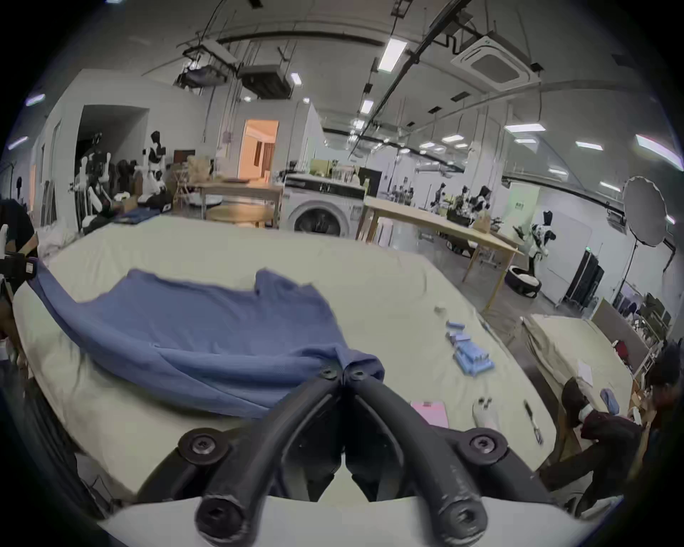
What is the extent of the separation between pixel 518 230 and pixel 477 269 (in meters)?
1.06

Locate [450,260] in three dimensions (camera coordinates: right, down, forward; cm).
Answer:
(190.5, -22.6, 324.6)

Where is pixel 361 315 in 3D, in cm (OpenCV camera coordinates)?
(5.0, 10.8, 51.7)

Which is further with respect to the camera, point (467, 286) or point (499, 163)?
point (499, 163)

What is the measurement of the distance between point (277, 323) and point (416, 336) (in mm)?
344

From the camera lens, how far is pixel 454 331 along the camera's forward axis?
1.727 ft

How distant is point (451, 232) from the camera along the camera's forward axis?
145.0 cm

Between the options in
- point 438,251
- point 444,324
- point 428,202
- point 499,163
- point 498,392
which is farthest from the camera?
point 428,202

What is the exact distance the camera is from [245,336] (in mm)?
361

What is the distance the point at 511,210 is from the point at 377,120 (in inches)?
240.11

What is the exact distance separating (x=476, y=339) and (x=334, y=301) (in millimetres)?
451

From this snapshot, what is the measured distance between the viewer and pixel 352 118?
21.532 feet

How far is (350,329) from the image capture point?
462 millimetres

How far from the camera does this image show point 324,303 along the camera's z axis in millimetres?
492

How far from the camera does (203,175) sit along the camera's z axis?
50.53 inches

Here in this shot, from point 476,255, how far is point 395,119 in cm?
752.4

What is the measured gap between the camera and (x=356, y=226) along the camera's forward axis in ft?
4.81

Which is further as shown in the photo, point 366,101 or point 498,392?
point 366,101

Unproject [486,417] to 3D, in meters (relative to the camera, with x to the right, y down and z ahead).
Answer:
(0.272, 0.273, 0.253)

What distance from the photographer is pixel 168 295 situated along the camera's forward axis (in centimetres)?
38.8

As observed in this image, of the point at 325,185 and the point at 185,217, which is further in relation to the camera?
the point at 185,217

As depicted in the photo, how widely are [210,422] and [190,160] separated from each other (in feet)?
6.01

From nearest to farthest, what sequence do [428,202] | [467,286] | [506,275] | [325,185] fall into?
[325,185], [467,286], [506,275], [428,202]
